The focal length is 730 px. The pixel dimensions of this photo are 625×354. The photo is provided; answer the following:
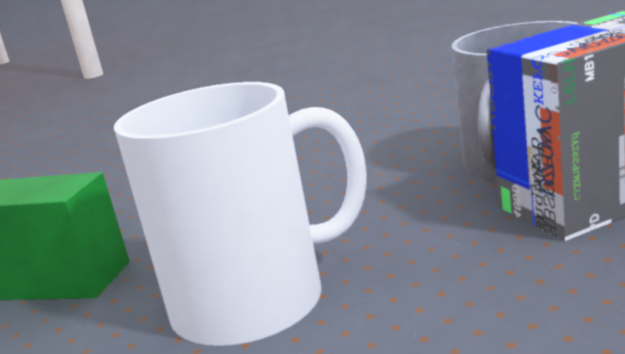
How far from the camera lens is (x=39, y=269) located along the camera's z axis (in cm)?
42.1

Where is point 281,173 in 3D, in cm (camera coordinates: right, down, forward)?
(-1.5, -0.2, 33.9)

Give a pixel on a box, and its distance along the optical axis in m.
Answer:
[607, 114], 0.374 m

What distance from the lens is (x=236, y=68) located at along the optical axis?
94.0 cm

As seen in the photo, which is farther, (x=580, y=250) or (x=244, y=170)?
(x=580, y=250)

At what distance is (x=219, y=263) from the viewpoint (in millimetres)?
335

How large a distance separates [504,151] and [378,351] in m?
0.152

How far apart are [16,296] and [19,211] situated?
60 millimetres

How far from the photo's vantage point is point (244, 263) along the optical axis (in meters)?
0.337

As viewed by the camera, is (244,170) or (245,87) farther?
(245,87)

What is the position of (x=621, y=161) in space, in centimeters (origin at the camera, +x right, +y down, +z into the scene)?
(16.5, -0.8, 38.7)

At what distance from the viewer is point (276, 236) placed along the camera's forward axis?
342mm

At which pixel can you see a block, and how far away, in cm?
(37, 237), 41.2 cm

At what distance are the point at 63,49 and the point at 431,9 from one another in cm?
70.6

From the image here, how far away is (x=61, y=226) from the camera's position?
404 millimetres

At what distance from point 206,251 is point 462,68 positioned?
0.720 feet

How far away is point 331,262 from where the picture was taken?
1.351ft

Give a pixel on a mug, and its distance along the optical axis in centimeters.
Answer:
[232, 206], 32.6 centimeters

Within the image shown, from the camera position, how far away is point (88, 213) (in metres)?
0.418
